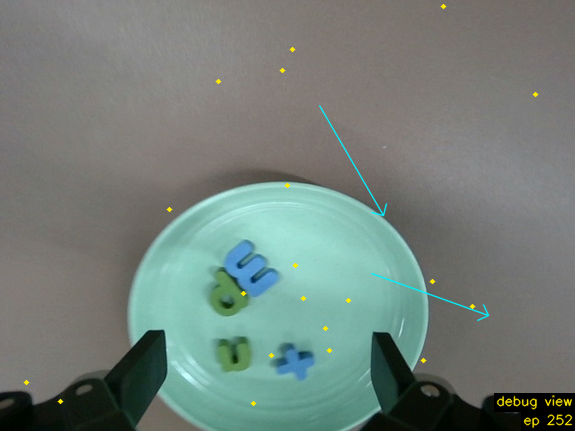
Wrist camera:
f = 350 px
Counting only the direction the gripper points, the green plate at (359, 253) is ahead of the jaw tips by 0.083m.
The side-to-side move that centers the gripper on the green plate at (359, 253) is 0.059m to the right.
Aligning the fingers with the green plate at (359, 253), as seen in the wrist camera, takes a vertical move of 0.032m up.
